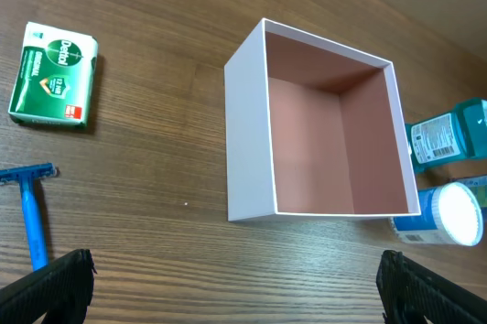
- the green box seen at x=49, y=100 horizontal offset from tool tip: left by 16 centimeters
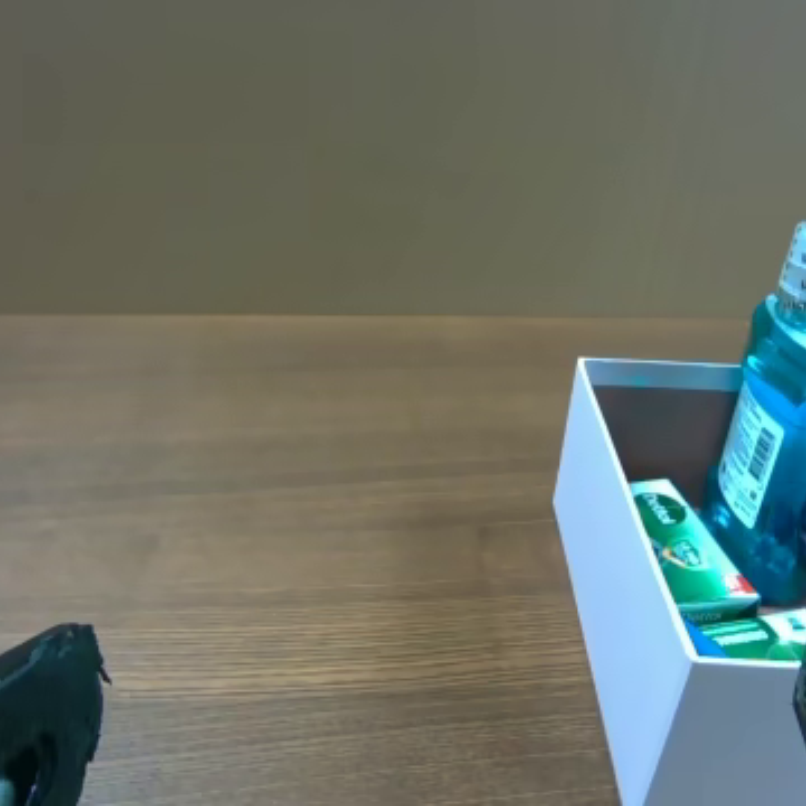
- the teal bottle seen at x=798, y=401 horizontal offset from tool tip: right by 14 centimeters
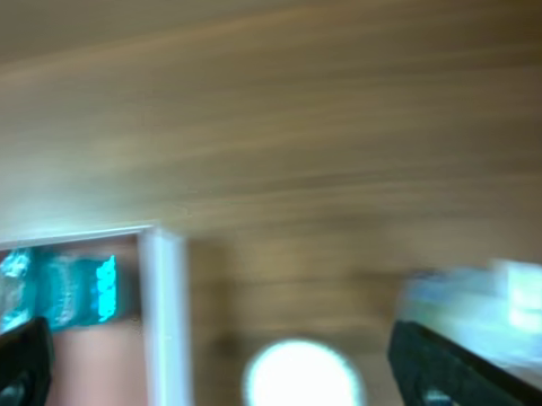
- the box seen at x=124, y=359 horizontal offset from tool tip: left by 12 centimeters
